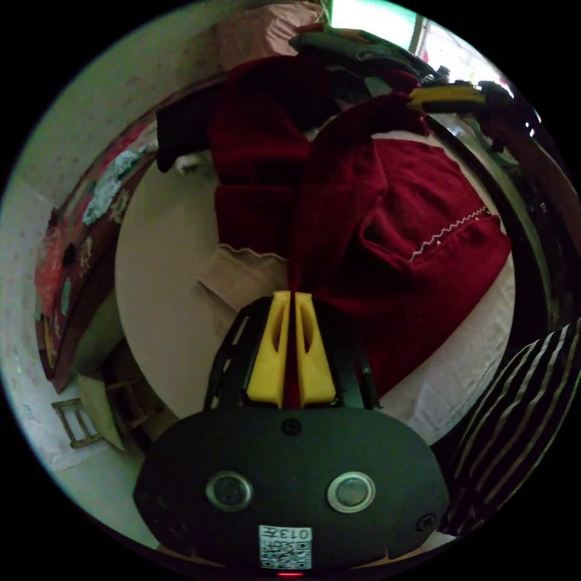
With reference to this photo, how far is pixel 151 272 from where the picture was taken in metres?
0.225

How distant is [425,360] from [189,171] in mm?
459

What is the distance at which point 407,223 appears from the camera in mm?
210

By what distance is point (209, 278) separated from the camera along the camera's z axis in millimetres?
203

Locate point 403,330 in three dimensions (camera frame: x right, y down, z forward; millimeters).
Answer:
(127, 41, 169)

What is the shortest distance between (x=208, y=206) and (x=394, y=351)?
33.9cm

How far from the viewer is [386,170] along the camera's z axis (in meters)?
0.230

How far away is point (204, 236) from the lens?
0.228 m

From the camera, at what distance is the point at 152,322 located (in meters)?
0.212

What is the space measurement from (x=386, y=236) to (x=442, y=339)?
0.159 m

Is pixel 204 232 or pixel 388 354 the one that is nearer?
pixel 388 354

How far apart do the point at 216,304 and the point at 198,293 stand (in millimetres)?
34

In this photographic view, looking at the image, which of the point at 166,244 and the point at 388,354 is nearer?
the point at 388,354

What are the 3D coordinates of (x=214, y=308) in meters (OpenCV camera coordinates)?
(-0.103, 0.018, 0.209)

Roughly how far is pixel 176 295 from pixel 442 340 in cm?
38.0

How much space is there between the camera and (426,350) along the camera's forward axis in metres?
0.169

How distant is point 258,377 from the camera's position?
67 millimetres

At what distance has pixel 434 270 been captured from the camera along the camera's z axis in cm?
17.2

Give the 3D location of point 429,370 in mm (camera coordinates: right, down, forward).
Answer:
(198, 110, 183)

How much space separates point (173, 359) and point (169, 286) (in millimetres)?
110
